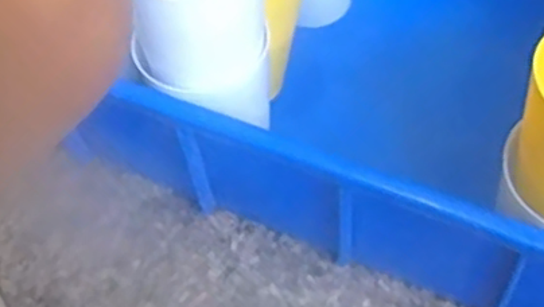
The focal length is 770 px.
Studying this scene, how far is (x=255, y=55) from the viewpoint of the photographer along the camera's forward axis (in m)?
0.365

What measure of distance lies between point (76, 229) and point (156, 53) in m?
0.138

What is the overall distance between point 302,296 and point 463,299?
0.085m

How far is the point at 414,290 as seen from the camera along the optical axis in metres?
0.407

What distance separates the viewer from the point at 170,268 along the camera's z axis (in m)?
0.428

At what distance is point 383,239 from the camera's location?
40.1cm

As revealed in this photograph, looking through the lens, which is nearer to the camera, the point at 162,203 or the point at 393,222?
the point at 393,222

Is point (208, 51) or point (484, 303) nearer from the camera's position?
point (208, 51)

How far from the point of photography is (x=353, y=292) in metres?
0.411

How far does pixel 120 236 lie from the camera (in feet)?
1.441

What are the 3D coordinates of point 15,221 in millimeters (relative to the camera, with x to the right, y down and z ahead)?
(-143, 38, 444)

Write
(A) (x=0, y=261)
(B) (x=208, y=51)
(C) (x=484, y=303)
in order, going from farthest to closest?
(A) (x=0, y=261)
(C) (x=484, y=303)
(B) (x=208, y=51)

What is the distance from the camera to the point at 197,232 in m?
0.438

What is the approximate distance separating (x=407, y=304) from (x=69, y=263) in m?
0.185

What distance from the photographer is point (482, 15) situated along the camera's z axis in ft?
1.634

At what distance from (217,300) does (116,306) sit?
5.3cm

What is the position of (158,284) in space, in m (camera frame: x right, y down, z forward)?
(-0.061, 0.071, 0.424)

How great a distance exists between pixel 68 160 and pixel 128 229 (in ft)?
0.187

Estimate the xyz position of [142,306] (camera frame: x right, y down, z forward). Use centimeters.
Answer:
(-6.9, 8.1, 41.7)

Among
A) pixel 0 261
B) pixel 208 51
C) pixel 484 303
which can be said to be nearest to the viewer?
pixel 208 51

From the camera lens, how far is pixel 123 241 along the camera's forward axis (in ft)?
1.436

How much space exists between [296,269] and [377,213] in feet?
0.186
